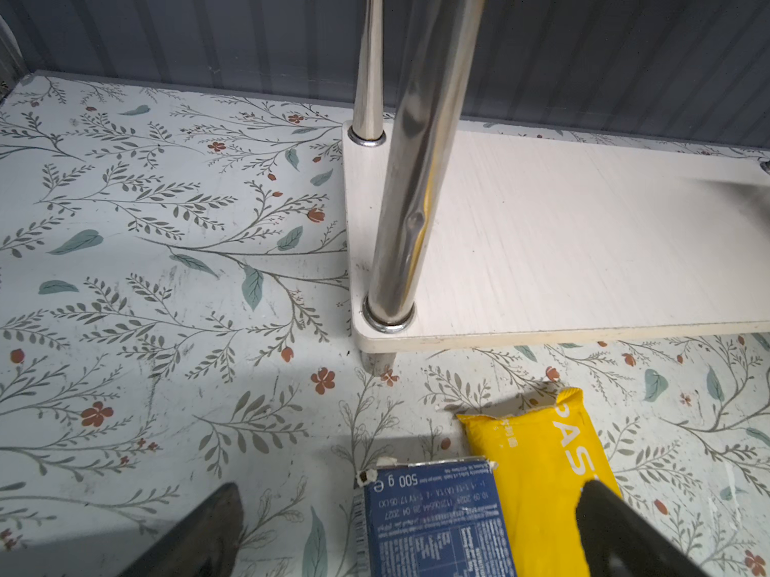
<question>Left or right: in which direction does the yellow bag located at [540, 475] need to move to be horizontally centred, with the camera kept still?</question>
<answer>left</answer>
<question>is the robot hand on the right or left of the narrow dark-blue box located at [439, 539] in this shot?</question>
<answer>left</answer>
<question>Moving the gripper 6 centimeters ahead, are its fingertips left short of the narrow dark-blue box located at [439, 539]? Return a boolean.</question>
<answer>False</answer>
